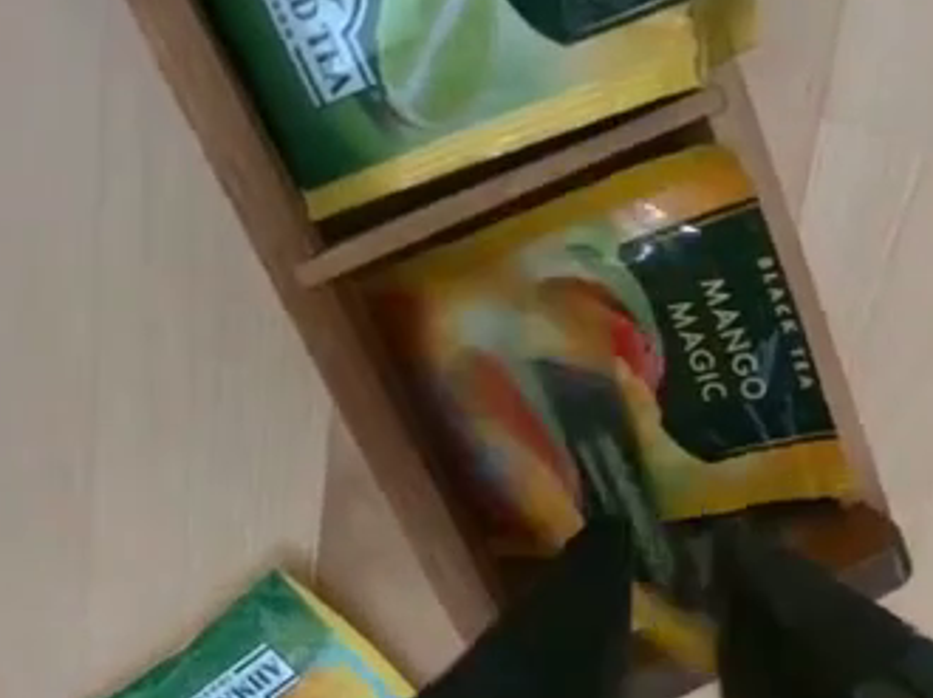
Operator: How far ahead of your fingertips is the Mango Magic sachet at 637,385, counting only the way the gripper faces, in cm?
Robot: 4.9 cm
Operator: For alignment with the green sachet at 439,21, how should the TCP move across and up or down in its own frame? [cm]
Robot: Left by 2.8 cm, up by 6.2 cm
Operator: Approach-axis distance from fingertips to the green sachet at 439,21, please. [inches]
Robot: 1.8 in
